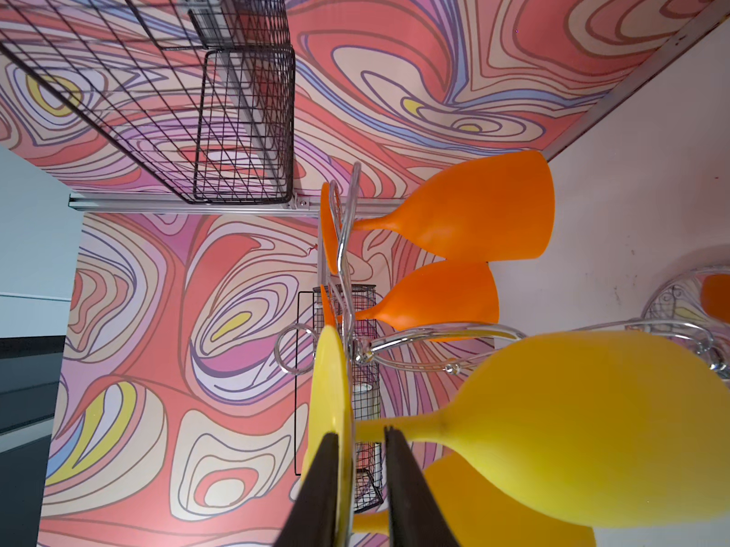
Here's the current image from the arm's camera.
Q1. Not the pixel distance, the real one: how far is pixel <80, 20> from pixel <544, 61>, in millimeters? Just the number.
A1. 521

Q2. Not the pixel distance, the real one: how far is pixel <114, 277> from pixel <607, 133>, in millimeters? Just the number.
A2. 937

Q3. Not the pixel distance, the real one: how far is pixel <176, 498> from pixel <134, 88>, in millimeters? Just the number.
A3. 714

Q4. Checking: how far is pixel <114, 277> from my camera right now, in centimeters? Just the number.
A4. 68.5

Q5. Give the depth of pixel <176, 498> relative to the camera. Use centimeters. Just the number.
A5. 62.7

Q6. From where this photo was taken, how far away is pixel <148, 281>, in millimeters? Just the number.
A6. 689

